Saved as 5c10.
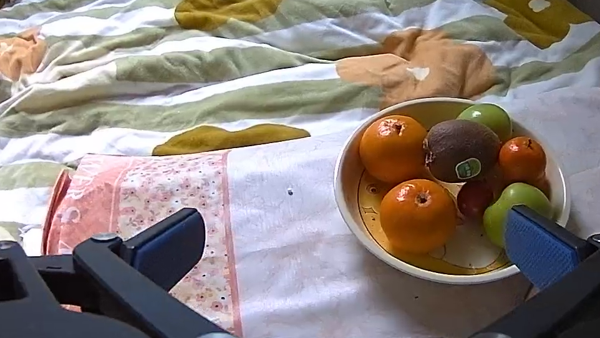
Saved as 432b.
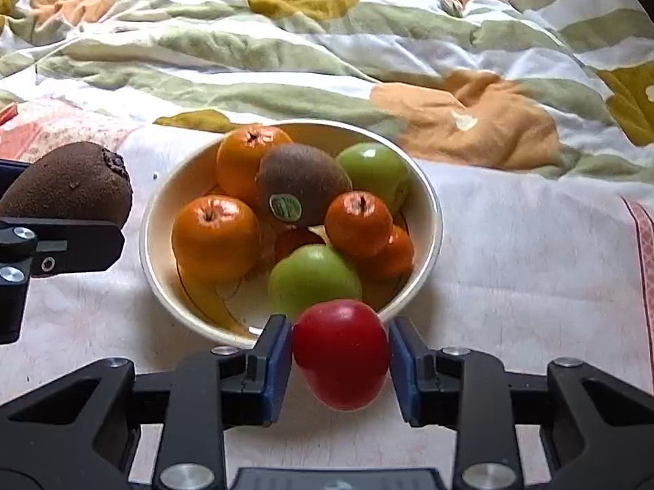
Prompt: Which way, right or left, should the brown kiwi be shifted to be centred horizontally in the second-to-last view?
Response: left

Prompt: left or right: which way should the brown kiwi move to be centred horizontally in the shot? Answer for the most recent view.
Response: right

